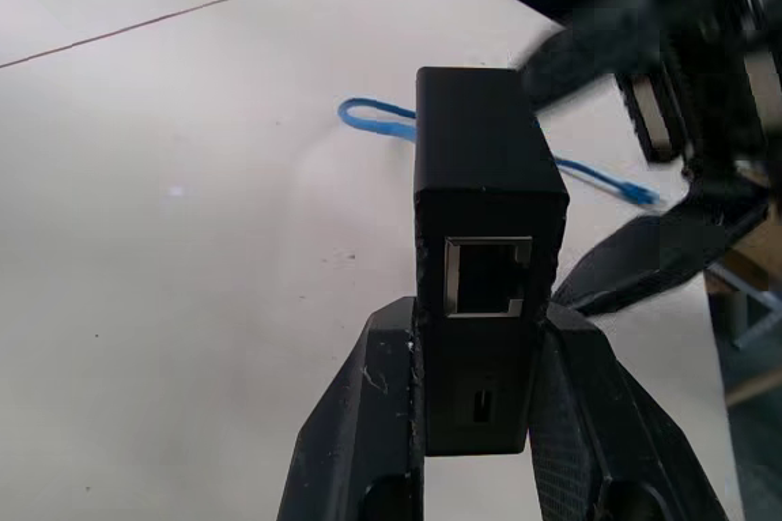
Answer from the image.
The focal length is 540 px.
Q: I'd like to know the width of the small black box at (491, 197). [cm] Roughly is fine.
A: about 2 centimetres
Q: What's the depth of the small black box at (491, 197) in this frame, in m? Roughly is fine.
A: about 0.07 metres
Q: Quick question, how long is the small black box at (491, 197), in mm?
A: about 71 millimetres
